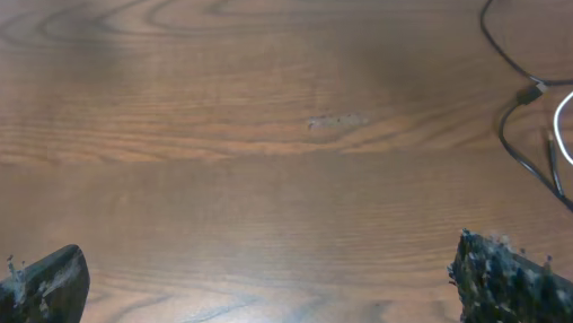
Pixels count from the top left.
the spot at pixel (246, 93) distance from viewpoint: 20.8 in
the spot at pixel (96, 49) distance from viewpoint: 22.6 in
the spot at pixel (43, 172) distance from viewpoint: 20.8 in
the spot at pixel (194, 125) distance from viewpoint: 20.6 in
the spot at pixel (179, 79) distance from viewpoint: 21.4 in
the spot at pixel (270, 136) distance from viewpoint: 20.0 in
